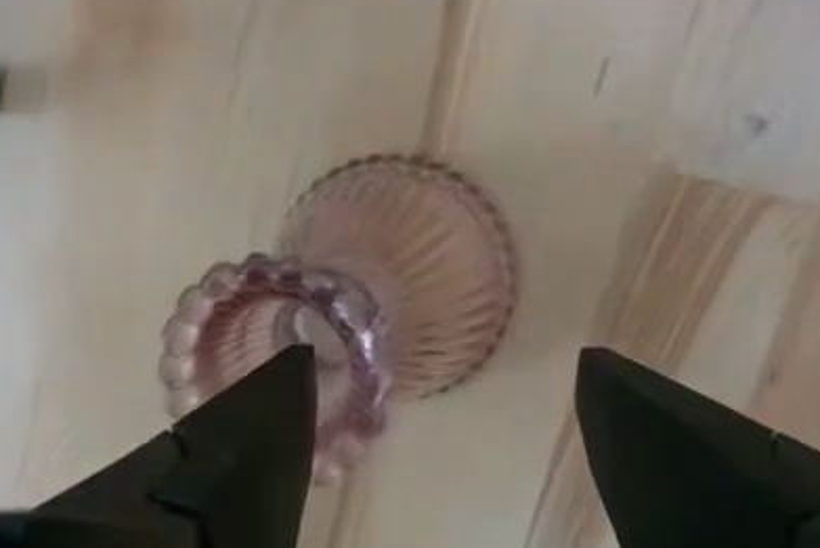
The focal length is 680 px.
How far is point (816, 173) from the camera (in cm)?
19.4
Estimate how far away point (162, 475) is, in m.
0.06
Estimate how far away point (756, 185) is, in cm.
19.7
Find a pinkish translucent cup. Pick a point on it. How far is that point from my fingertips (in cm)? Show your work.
Where the fingertips would meet: pixel (450, 375), depth ≈ 11.0 cm
Pinkish translucent cup: pixel (393, 282), depth ≈ 21.0 cm
Ahead = object depth − fingertip depth = 21.0 − 11.0 = 10.0 cm
Right of the fingertips ≈ -0.8 cm
Down from the fingertips ≈ -1.1 cm
Total distance = √(ahead² + right² + down²) = √(10.0² + (-0.8)² + (-1.1)²) = 10.1 cm
